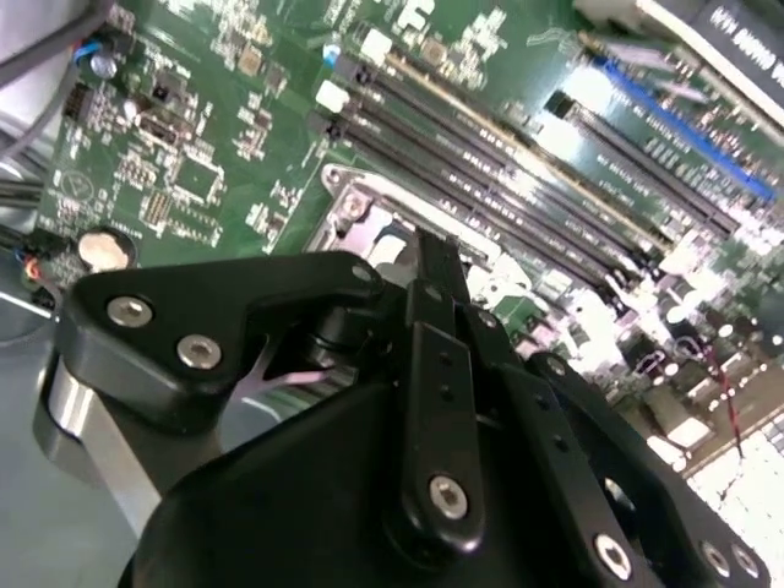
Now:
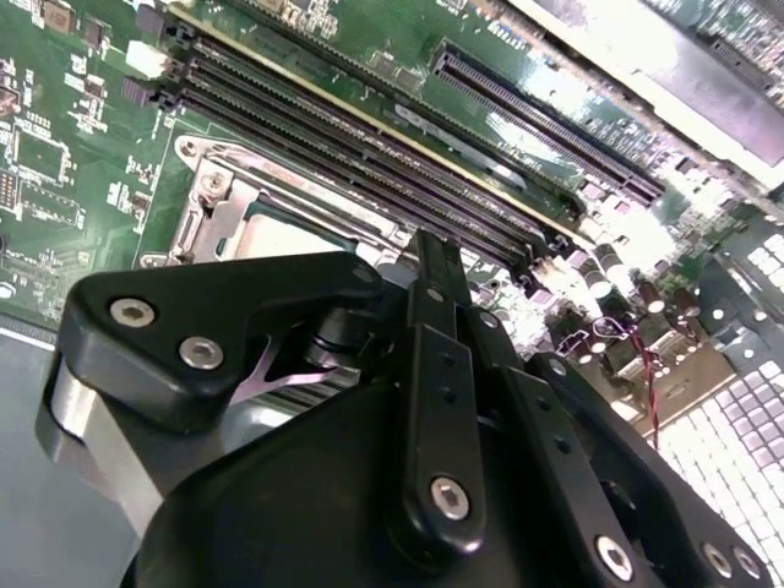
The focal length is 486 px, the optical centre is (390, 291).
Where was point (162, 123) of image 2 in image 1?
[314, 153]
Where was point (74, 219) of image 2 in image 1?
[209, 237]
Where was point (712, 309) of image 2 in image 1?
[772, 335]
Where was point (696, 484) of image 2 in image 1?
[779, 492]
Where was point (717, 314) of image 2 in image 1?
[776, 340]
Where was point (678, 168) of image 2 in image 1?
[747, 208]
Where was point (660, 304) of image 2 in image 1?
[730, 328]
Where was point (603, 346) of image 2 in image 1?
[676, 367]
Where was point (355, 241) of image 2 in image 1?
[468, 265]
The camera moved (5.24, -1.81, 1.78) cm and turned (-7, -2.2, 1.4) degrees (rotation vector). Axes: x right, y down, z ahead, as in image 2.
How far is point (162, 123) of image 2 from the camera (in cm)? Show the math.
Match in image 1: (314, 153)
Lens distortion: small
With the camera's turn undone = (314, 153) rotated by (7, 2.2, -1.4) degrees = (326, 89)
Parallax in x = 326 - 162 = 164 px
Pixels from centre = 326 - 390 = -64 px
Depth = (focal length · move right - pixels from centre · move ahead) / parallax = (486 · 5.24 - (-64) · 1.78) / 164 = (2546.64 - (-113.92)) / 164 = 2660.56 / 164 = 16.2 cm
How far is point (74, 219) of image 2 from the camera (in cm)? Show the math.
Match in image 1: (209, 237)
Lens distortion: small
With the camera's turn undone = (209, 237) rotated by (7, 2.2, -1.4) degrees = (224, 181)
Parallax in x = 224 - 74 = 150 px
Pixels from centre = 224 - 390 = -166 px
Depth = (focal length · move right - pixels from centre · move ahead) / parallax = (486 · 5.24 - (-166) · 1.78) / 150 = (2546.64 - (-295.48)) / 150 = 2842.12 / 150 = 18.9 cm
